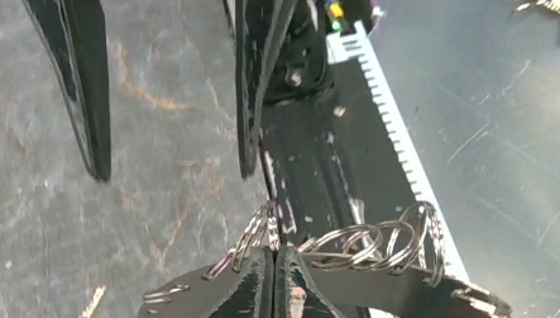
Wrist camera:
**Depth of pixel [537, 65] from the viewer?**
Around 20.4 inches.

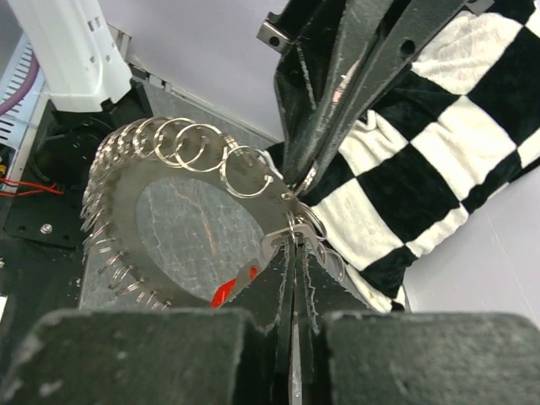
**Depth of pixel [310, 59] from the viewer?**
Around 7.4 inches.

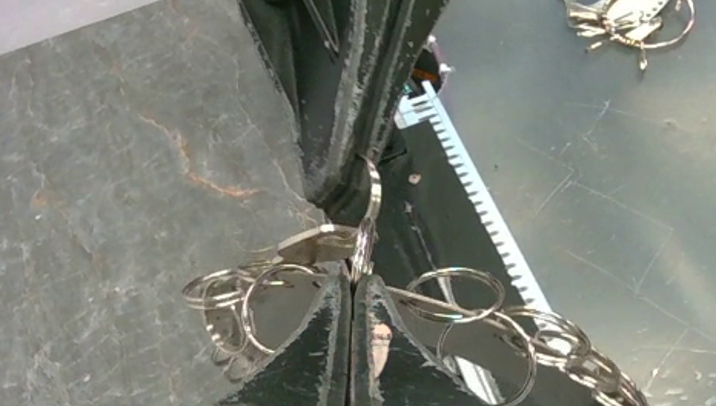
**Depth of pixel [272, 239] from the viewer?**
Around 22.5 inches.

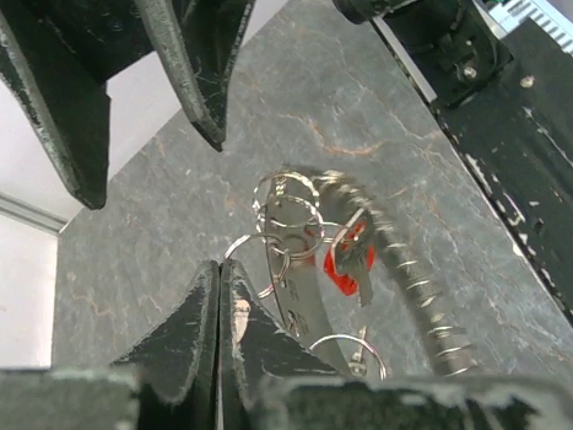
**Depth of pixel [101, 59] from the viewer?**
Around 8.4 inches.

